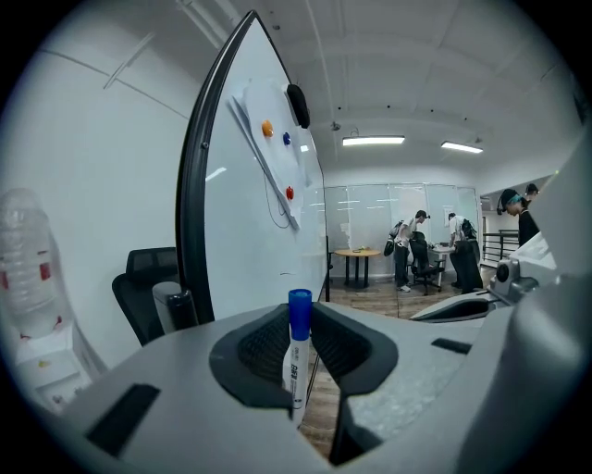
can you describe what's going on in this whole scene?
a fisheye view shows a gripper with a blue-capped marker between its dark jaws, next to a whiteboard with papers held up by colorful magnets. a few people are standing in the background of a white room with a round table, office chairs and ceiling lights. there's a big clear water jug on the left.

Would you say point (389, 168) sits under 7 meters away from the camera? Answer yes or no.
yes

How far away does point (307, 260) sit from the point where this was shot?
approximately 0.47 meters

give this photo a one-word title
office

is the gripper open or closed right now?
it looks closed around the object between its jaws.

